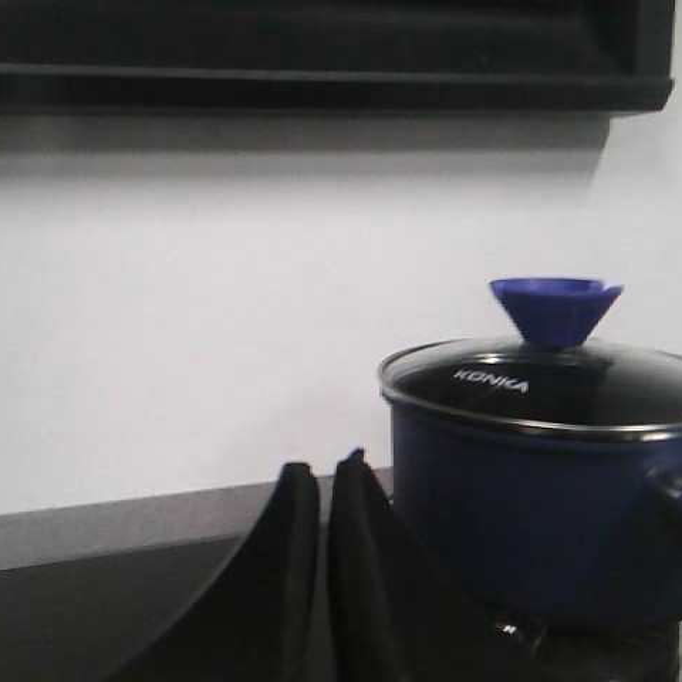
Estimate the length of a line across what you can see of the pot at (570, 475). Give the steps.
True span: about 15.9 cm
Edge pixels: (562, 279), (603, 627)
Span in pixels = sqrt((603 - 562)^2 + (627 - 279)^2) = 350 px
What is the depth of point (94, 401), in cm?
54.6
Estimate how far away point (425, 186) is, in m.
0.59
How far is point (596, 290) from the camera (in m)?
0.31
